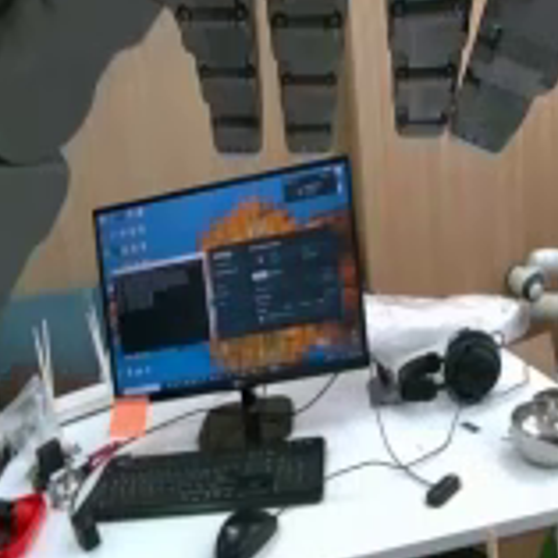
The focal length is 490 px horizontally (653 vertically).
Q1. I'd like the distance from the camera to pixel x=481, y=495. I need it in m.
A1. 0.72 metres

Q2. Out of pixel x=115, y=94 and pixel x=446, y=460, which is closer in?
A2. pixel x=446, y=460

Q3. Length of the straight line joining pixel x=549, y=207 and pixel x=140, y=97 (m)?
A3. 2.22 metres

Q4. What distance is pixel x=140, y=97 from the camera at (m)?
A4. 2.59 metres

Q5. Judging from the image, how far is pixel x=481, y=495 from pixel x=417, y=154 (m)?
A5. 1.91 metres

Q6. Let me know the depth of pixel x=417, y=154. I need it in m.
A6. 2.45 metres

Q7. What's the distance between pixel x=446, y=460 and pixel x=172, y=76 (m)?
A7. 2.21 metres

